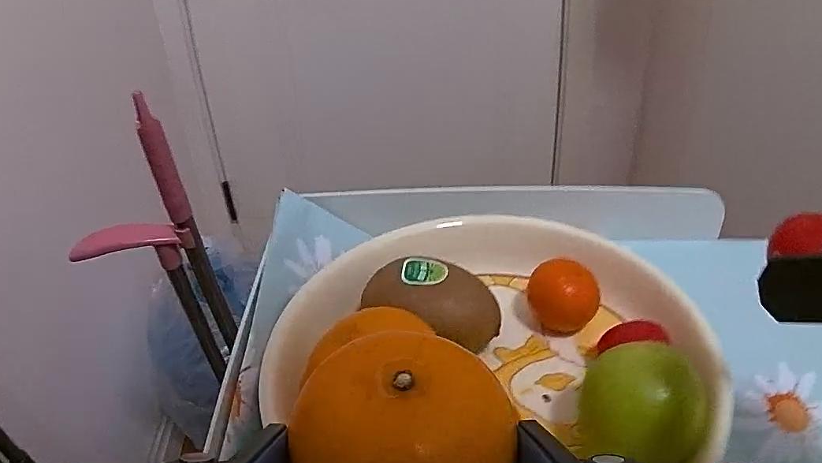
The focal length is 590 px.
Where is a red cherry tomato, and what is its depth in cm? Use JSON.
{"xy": [803, 233], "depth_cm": 14.0}
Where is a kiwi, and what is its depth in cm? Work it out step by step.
Location: (452, 300)
Endpoints: (375, 273), (500, 322)
Size in the image = sqrt((500 - 375)**2 + (322 - 273)**2) = 134 px
Actual size ~ 6.2 cm
Depth = focal length * actual size / size in the image = 590 * 6.2 / 134 = 27.3 cm
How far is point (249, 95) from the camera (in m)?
1.185
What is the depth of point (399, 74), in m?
1.153
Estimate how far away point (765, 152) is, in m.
0.704
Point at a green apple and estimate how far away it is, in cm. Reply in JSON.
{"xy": [641, 397], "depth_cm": 20.5}
